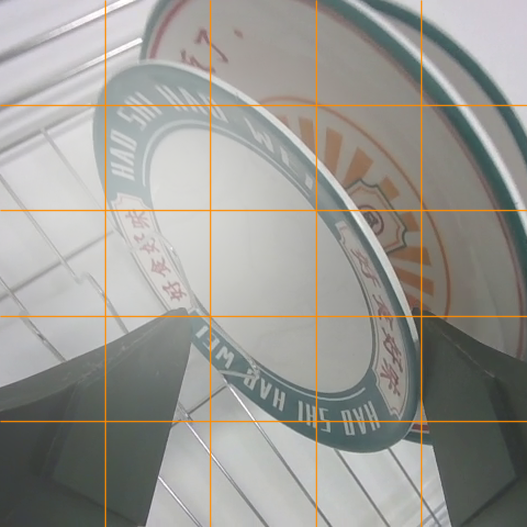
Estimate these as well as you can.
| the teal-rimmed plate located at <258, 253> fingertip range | 4.1 centimeters |
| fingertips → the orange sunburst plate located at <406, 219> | 5.0 centimeters |
